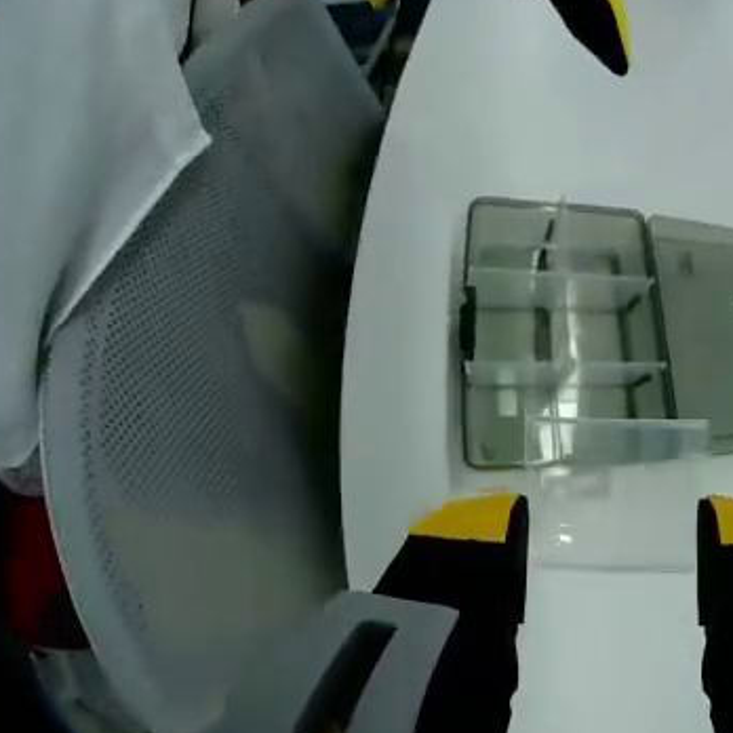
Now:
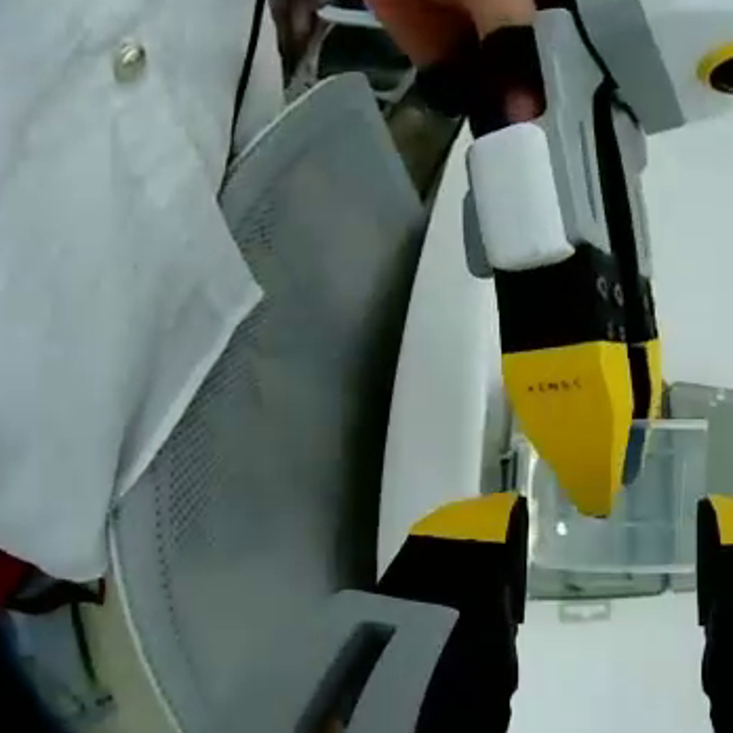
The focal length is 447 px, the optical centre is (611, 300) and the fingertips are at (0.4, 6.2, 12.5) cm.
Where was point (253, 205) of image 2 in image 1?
[209, 86]
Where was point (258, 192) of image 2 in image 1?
[214, 72]
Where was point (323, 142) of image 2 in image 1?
[274, 33]
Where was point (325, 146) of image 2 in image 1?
[276, 37]
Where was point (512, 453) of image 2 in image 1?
[475, 280]
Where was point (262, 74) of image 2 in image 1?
out of view
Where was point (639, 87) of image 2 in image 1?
out of view
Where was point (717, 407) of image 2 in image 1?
[710, 247]
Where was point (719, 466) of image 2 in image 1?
[722, 313]
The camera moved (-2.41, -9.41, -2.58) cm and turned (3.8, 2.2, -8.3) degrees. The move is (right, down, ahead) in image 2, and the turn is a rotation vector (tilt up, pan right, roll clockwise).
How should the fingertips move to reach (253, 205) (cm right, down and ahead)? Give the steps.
In image 1: (209, 86)
Lens distortion: too large to triangulate
Estimated depth ≈ 17.5 cm
Right of the camera ≈ -18.8 cm
Down from the camera ≈ -5.0 cm
Offset = (right, down, depth) - fingertips = (-18.8, -5.0, 17.5) - (0.4, 6.2, 12.5) = (-19.2, -11.2, 5.0) cm
Between the fingers? no
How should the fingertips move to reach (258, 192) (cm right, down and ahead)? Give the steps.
In image 1: (214, 72)
Lens distortion: too large to triangulate
Estimated depth ≈ 17.6 cm
Right of the camera ≈ -18.7 cm
Down from the camera ≈ -5.7 cm
Offset = (right, down, depth) - fingertips = (-18.7, -5.7, 17.6) - (0.4, 6.2, 12.5) = (-19.1, -11.9, 5.1) cm
Between the fingers? no
